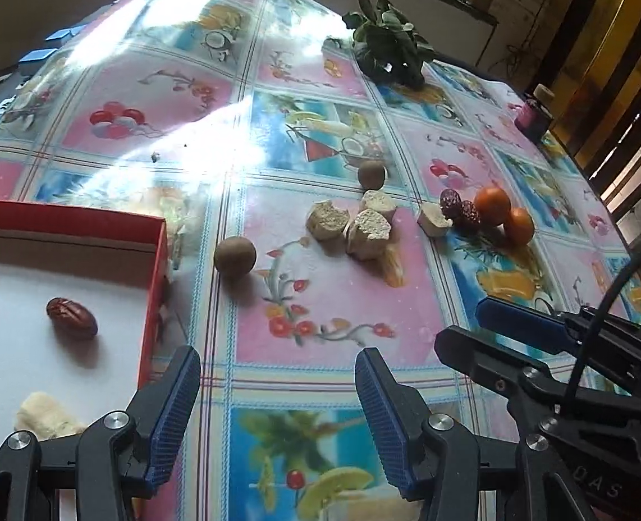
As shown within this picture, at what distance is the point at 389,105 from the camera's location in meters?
0.37

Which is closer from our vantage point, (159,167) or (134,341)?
(134,341)

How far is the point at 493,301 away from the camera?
167mm

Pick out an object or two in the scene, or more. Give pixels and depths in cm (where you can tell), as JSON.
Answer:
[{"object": "red-rimmed white tray", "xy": [159, 245]}, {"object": "red date", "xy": [72, 318], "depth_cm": 12.8}]

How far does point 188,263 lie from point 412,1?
1.37 meters

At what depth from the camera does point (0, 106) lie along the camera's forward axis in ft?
0.65

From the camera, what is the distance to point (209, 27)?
307 mm

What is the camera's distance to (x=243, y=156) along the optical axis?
24.9 centimetres

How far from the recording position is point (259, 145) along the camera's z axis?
0.26m

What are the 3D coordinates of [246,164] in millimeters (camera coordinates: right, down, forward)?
(-54, -72, 245)

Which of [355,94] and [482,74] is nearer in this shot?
[355,94]

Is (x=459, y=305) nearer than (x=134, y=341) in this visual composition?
No

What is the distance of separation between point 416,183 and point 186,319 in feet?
0.71

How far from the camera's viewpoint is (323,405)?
160 mm

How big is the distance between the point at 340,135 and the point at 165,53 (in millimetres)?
189

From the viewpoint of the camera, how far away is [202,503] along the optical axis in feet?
0.38

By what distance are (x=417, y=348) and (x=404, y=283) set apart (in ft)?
0.15

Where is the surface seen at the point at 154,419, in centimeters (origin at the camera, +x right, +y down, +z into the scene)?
(-4.0, 4.0, 7.2)
